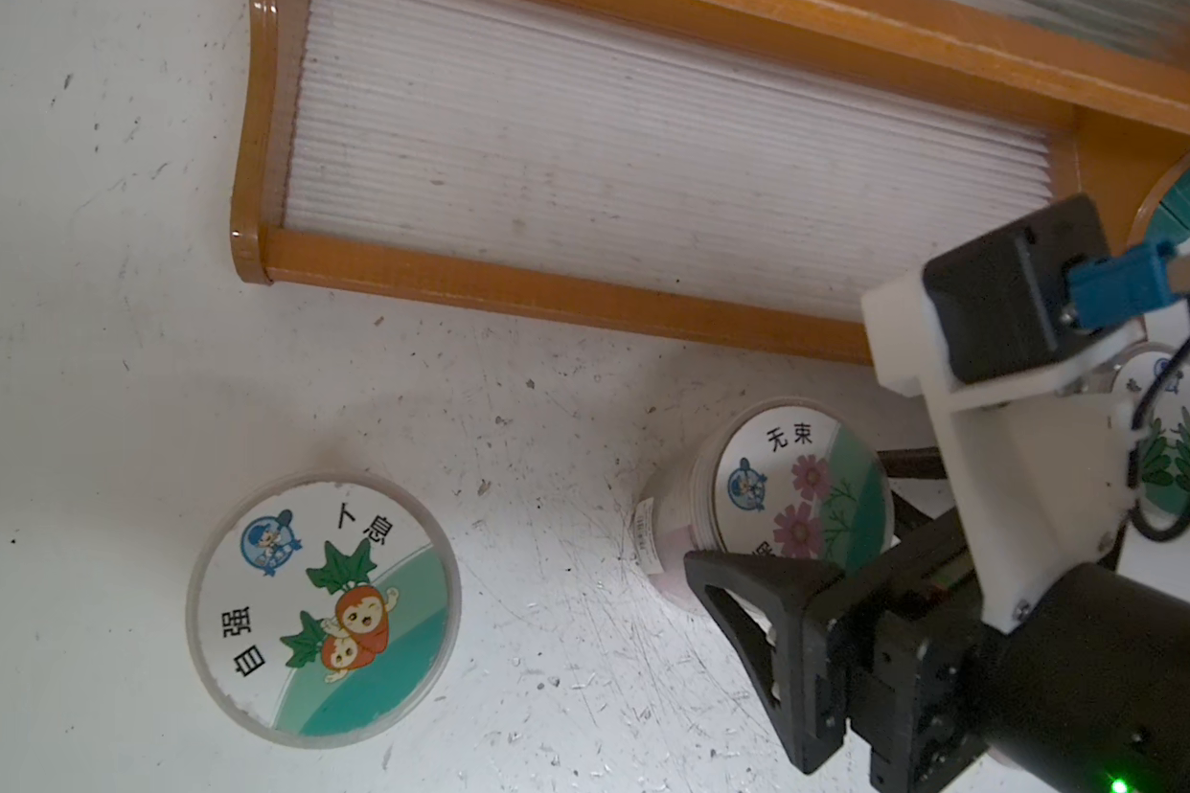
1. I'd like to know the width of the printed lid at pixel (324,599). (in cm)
Best guess: 8 cm.
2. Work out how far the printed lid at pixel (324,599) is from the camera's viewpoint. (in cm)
Approximately 21 cm.
